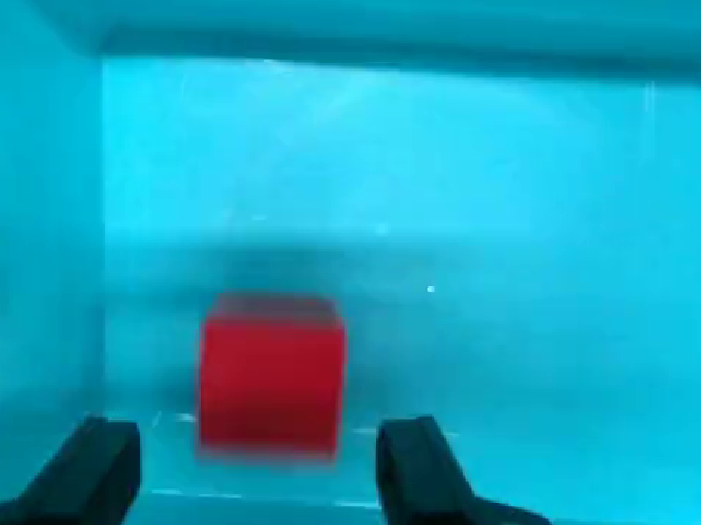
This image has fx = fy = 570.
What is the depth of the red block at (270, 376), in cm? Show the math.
Physical span ~ 5.5 cm
Edge pixels: (198, 372), (343, 381)
Span in the image = sqrt((343 - 198)**2 + (381 - 372)**2) = 145 px
Distance from the camera = focal length * physical span / span in the image = 570 * 5.5 / 145 = 21.6 cm
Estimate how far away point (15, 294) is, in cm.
19.3
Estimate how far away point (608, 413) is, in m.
0.267
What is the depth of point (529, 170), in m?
0.247
